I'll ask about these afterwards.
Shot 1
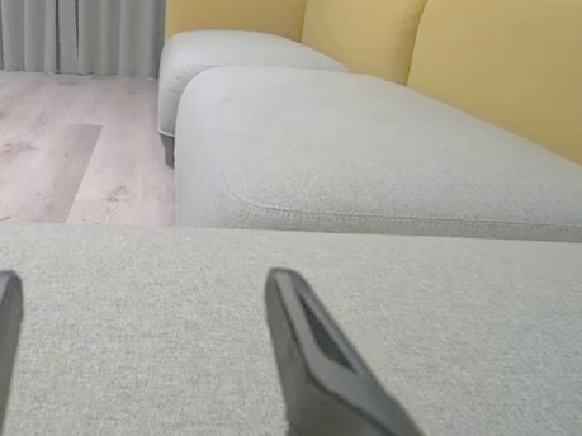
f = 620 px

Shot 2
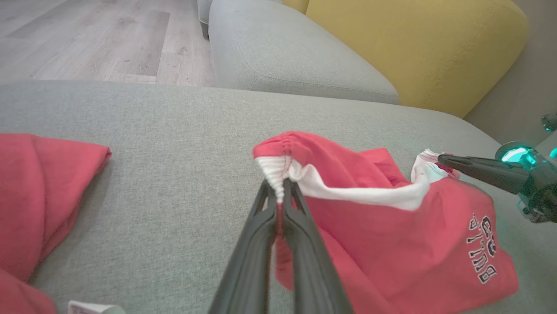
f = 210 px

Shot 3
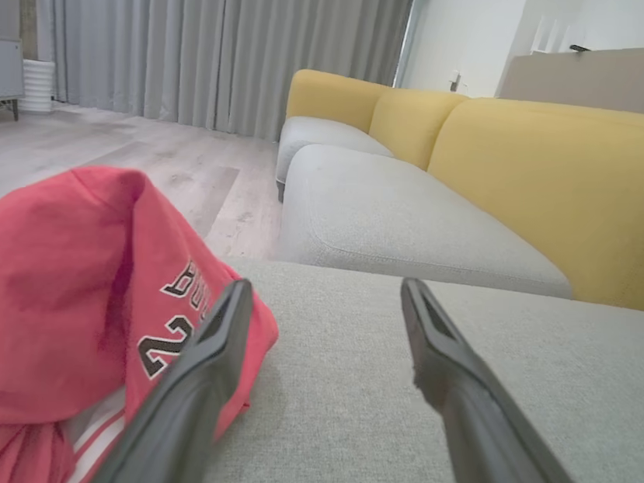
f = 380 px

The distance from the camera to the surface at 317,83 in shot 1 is 1.4m.
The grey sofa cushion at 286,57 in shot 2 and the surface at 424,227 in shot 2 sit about 0.6m from each other.
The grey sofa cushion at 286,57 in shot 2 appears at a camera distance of 0.6m.
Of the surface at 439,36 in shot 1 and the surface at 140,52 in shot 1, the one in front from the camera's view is the surface at 439,36 in shot 1.
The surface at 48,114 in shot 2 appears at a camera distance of 0.2m.
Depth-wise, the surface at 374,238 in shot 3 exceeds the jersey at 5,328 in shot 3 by 0.6m.
